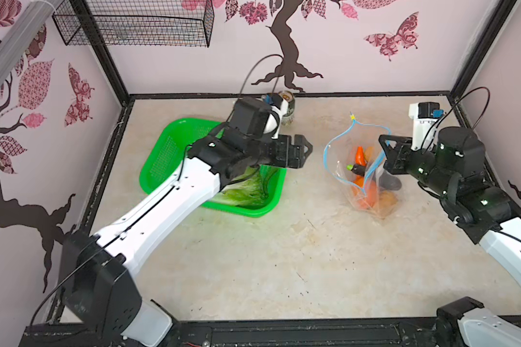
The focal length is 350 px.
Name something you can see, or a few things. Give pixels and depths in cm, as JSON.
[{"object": "black wire basket", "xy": [97, 9], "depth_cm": 96.5}]
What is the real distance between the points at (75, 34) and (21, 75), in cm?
19.0
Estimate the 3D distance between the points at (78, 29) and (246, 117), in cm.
64.2
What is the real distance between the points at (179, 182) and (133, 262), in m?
0.122
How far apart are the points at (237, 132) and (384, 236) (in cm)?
54.0
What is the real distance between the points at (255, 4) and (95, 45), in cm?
49.7
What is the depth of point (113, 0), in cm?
95.1
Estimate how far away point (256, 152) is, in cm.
65.8
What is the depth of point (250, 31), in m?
1.093
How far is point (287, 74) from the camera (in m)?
1.233
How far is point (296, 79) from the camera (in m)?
1.233
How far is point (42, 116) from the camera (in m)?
0.857
